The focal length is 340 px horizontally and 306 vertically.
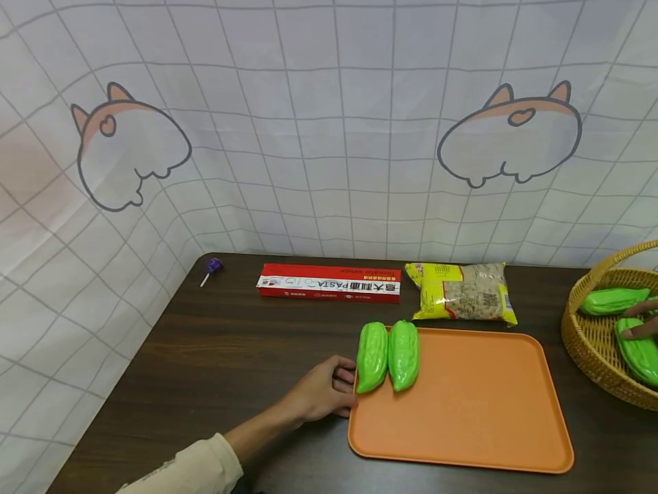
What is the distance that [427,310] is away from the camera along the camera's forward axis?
0.588 m

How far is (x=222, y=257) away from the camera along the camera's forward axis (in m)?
0.830

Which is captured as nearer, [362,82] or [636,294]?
[362,82]

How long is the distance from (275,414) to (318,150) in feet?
1.354

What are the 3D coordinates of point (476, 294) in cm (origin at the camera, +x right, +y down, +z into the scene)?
(26.3, 9.4, 58.3)

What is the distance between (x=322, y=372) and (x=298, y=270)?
25.8cm

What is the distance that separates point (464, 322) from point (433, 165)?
1.044 feet

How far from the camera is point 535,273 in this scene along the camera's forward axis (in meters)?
0.686

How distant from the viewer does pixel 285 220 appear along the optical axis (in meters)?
0.701

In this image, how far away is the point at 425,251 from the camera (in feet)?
2.301

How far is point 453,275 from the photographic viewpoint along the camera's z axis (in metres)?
0.615

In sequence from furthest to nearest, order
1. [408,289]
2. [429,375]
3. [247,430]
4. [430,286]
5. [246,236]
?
1. [246,236]
2. [408,289]
3. [430,286]
4. [429,375]
5. [247,430]

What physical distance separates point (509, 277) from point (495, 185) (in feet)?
0.899

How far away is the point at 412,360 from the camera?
0.512 metres

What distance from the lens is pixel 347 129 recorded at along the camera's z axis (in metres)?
0.508

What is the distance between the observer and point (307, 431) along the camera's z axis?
49.9 centimetres

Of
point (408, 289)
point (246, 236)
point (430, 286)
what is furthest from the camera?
point (246, 236)

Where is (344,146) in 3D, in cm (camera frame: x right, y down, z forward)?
(2.4, -17.3, 53.2)

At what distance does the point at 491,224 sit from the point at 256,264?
512mm

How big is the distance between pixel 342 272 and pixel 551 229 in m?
0.413

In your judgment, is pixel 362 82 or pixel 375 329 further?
pixel 375 329

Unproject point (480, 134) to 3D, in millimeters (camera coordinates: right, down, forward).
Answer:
(217, -180, 469)

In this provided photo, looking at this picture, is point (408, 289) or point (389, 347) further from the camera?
point (408, 289)
